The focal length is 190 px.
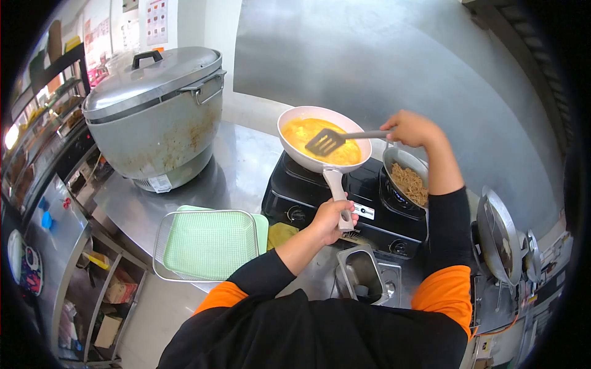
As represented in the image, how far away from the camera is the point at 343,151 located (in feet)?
1.940

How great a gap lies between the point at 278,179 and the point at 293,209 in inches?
4.05

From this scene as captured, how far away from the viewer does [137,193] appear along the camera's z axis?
0.585 metres

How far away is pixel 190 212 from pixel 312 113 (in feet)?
1.781

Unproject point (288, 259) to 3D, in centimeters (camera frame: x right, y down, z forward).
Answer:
(-0.1, 12.8, 32.3)

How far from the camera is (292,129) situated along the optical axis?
0.630 meters

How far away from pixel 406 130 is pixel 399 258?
1.677ft

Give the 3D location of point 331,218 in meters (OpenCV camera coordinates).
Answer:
(0.078, 0.056, 0.342)

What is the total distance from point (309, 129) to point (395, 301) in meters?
0.669

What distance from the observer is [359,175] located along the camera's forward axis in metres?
0.678

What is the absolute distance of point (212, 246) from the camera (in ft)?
1.650

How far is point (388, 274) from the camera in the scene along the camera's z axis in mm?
537

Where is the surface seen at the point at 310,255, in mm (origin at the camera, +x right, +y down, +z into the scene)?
(38, 126, 336)

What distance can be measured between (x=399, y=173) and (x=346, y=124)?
0.274 m

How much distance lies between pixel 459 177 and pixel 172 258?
68.2cm

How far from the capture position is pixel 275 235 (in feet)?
1.832

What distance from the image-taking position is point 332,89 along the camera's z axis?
0.866 m

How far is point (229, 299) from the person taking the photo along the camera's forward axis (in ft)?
0.842
